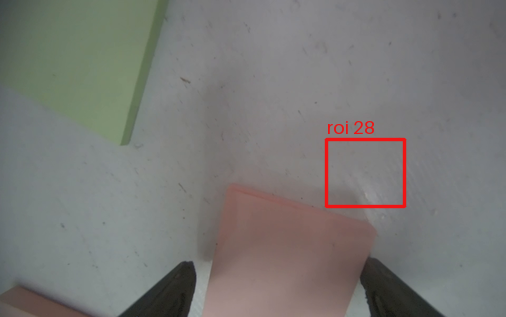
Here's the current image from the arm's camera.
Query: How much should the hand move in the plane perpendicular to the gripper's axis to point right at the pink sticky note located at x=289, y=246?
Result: Right 11 mm, then up 15 mm
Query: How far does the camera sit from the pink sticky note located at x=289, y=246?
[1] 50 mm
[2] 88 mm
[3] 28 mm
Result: 2
